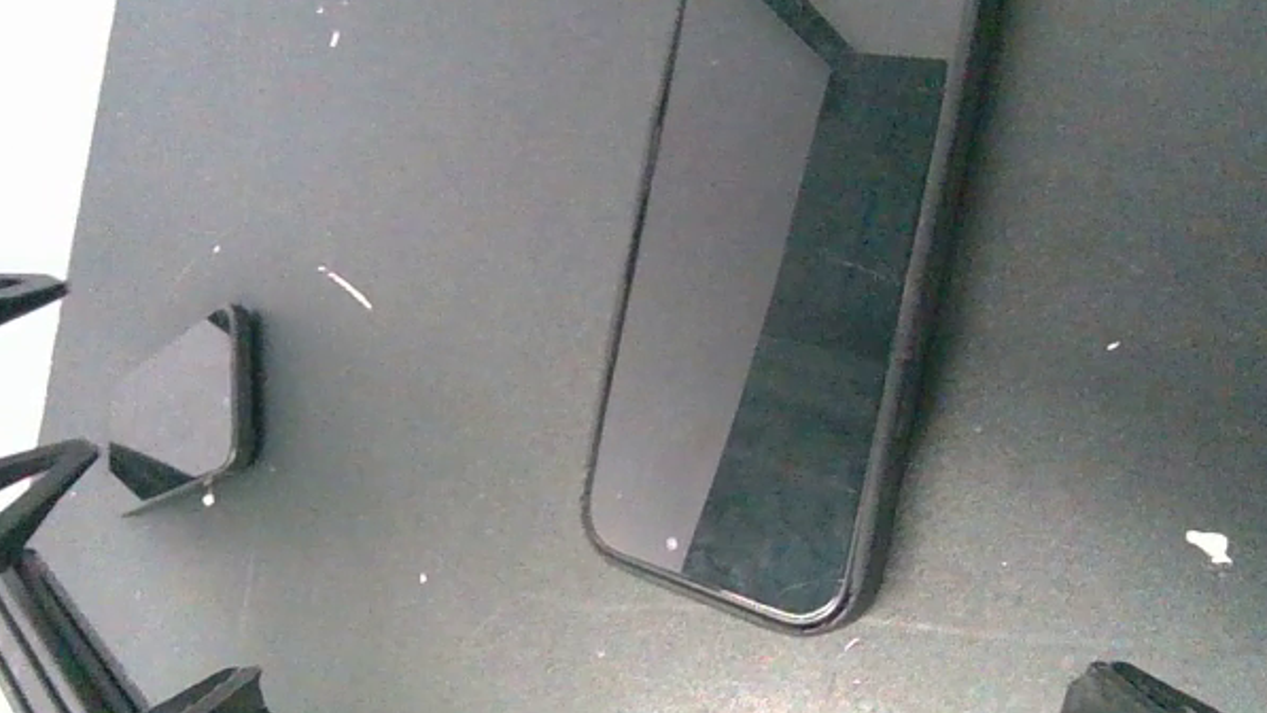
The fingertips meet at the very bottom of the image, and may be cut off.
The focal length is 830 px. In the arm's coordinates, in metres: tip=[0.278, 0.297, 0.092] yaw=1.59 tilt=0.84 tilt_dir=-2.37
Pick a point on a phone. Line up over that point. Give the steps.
Phone: pixel (835, 35)
Going straight down, the gripper lands at: (934, 631)
Error right in the picture ≈ -0.011 m
Error up in the picture ≈ 0.123 m
Picture right, in the arm's axes = (cos(yaw), sin(yaw)) = (cos(1.59), sin(1.59)) = (-0.019, 1.000)
Picture up, in the arm's axes = (-sin(yaw), cos(yaw)) = (-1.000, -0.019)
Move = error right × picture right + error up × picture up = -0.011 × (-0.019, 1.000) + 0.123 × (-1.000, -0.019) = (-0.123, -0.013) m
New position = tip + move = (0.278, 0.297) + (-0.123, -0.013) = (0.155, 0.284) m
Length of the move = √((-0.123)² + (-0.013)²) = 0.124 m
Already lined up (within 0.02 m)? 0.124 ≥ 0.02, so no
